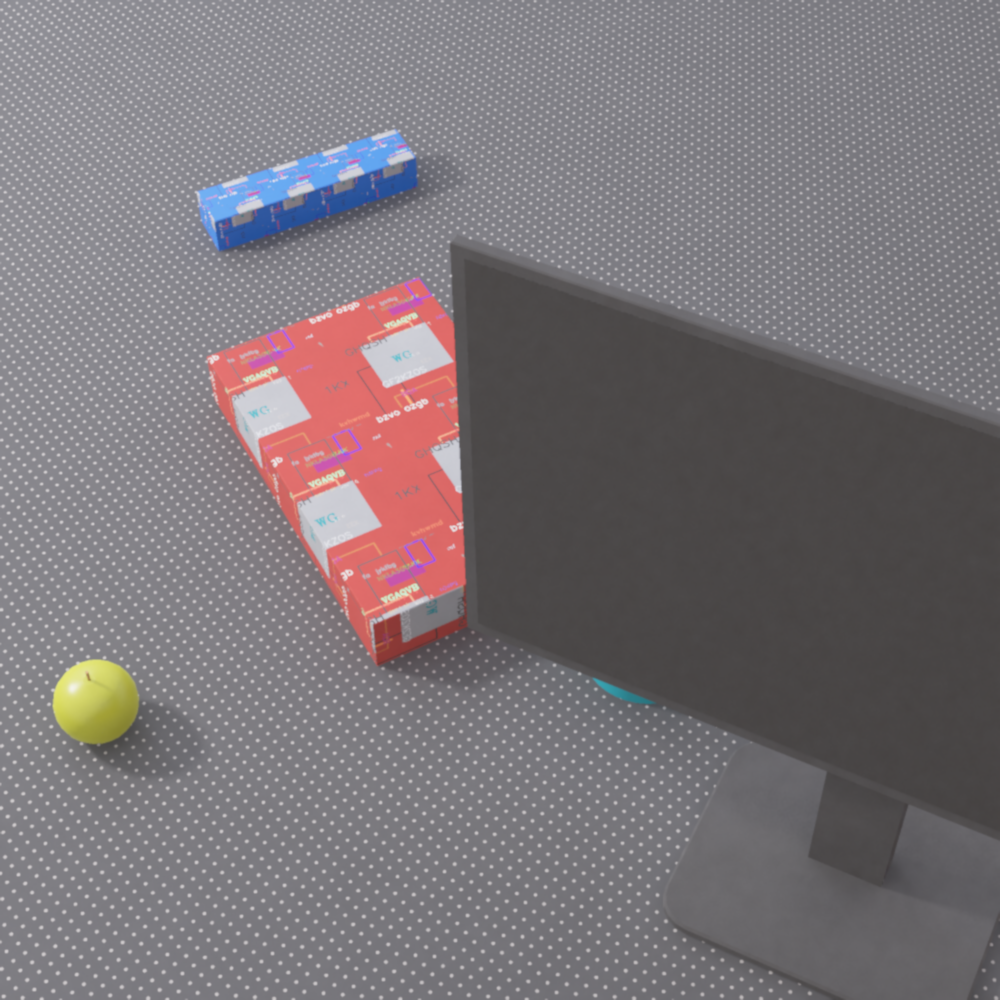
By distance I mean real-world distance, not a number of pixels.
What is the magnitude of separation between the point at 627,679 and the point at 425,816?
21.2 centimetres

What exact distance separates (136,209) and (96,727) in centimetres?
62.5

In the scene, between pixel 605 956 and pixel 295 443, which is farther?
pixel 295 443

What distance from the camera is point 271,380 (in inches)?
63.31

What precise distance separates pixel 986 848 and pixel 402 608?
1.526 feet

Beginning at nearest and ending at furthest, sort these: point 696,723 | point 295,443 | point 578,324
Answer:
point 578,324 → point 696,723 → point 295,443

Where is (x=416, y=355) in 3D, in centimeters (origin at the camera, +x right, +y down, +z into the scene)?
(-7.2, -12.4, 162.5)

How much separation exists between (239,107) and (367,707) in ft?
2.47

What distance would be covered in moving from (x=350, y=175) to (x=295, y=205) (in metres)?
0.06

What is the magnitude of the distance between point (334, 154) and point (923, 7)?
0.67 metres

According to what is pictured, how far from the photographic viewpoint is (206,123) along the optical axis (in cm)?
191.7

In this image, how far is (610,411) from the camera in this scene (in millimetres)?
1094

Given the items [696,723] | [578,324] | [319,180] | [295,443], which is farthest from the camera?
[319,180]

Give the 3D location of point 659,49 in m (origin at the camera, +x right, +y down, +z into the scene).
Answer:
(0.167, -0.473, 1.985)

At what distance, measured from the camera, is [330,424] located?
1.57 meters

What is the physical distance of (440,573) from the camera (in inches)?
57.95

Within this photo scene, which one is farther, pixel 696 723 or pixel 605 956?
pixel 696 723

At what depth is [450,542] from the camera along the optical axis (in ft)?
4.89

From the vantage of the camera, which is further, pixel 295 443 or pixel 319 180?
pixel 319 180

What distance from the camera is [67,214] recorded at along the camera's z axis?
1.83 m

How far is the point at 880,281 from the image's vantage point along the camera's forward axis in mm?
1755

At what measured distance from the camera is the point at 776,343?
1000mm

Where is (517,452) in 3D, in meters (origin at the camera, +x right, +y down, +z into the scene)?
(0.011, -0.029, 1.162)
